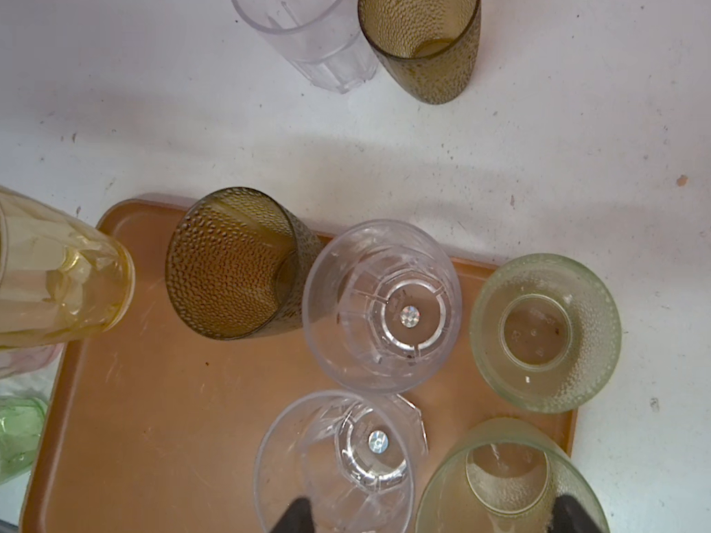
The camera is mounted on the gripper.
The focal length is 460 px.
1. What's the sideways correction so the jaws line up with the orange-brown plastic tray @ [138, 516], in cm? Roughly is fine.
21 left
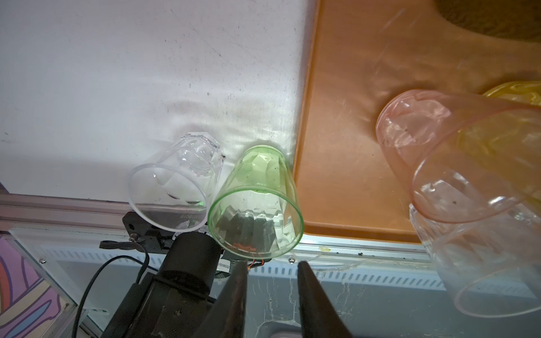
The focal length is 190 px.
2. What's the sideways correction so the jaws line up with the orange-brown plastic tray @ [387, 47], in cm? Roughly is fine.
9 right
